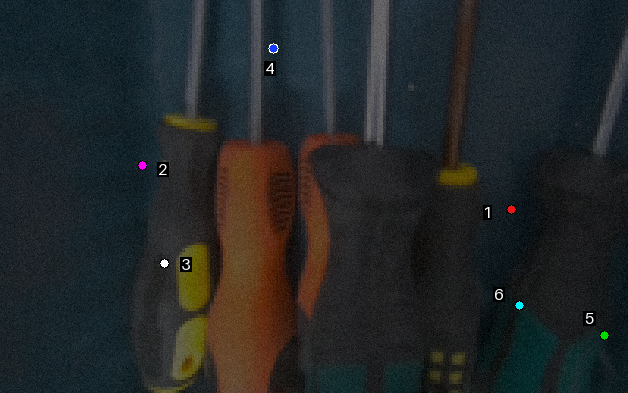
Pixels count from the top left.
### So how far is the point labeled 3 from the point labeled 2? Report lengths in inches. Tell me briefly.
They're about 1.1 inches apart.

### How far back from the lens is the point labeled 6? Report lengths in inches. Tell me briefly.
Roughly 3.6 inches.

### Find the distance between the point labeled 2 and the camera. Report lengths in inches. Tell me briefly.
The camera is 4.6 inches from the point labeled 2.

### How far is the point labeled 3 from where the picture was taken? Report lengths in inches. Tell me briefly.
That's 4.4 inches.

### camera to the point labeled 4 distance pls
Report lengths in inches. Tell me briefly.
It's about 4.1 inches away.

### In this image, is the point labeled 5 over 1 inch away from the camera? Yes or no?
yes

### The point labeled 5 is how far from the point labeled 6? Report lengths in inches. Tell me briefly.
Looks like 0.8 inches.

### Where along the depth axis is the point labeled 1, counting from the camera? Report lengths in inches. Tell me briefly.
About 4.0 inches.

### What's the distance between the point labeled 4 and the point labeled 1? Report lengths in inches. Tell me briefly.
roughly 3.2 inches

